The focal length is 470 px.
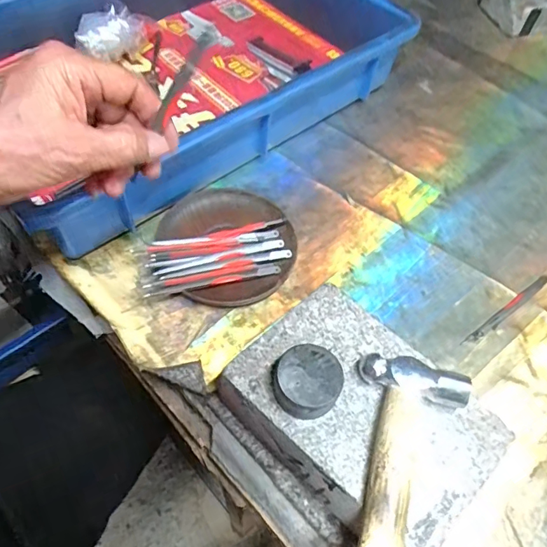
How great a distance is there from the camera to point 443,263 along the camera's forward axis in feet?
1.33

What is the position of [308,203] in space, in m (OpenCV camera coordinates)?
(0.033, -0.066, 0.442)

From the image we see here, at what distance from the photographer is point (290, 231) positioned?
399 mm

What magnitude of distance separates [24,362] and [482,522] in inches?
17.78

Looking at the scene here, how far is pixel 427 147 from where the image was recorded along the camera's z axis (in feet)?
1.62

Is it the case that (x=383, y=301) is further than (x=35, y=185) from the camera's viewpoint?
Yes

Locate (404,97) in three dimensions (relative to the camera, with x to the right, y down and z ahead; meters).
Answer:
(0.152, -0.205, 0.545)

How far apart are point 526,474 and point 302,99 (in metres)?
0.35

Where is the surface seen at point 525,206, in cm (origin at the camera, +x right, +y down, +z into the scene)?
(24.6, -6.5, 45.7)

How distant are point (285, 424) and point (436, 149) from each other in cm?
35.2

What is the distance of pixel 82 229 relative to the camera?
35.1 centimetres

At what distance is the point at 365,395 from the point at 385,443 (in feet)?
0.11

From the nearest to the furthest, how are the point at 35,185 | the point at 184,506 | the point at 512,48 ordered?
the point at 35,185, the point at 512,48, the point at 184,506

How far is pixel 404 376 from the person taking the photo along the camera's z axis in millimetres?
271

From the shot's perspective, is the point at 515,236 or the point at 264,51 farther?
the point at 264,51

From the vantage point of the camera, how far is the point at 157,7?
1.897 feet

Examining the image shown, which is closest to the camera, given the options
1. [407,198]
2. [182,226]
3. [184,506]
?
[182,226]

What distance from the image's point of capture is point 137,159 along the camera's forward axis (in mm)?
265

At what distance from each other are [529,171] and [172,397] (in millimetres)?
415

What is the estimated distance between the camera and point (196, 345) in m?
0.35

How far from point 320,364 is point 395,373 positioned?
0.147ft

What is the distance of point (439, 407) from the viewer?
0.27m

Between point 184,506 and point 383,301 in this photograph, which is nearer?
point 383,301
